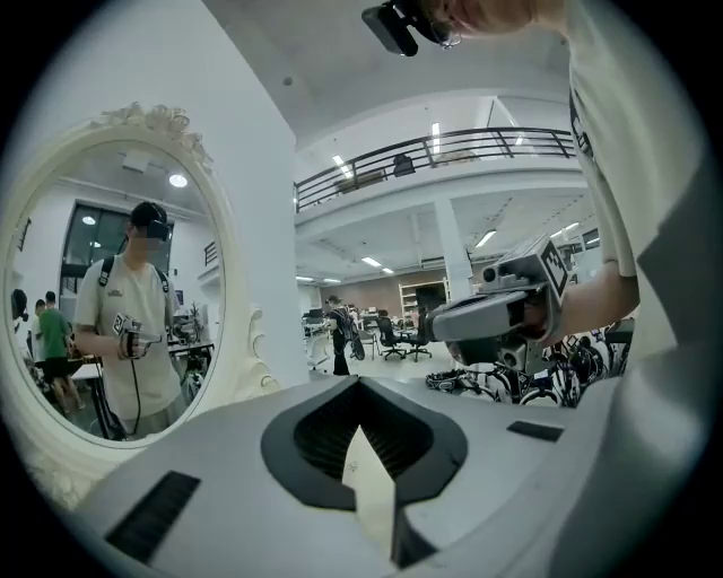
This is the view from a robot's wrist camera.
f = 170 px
[INFO] point (287, 297) camera distance: 0.55 meters.
[INFO] camera-to-point (454, 390) distance: 1.62 meters.
[INFO] farther target (point (450, 241), point (351, 166)): Point (351, 166).
[INFO] point (391, 334) observed depth: 3.73 meters.
[INFO] depth of point (252, 359): 0.35 meters.
[INFO] point (341, 204) distance to camera: 2.52 meters.
[INFO] straight-line distance point (391, 334) to point (351, 166): 3.57 meters.
[INFO] distance between point (252, 359) and point (341, 204): 2.63 meters.
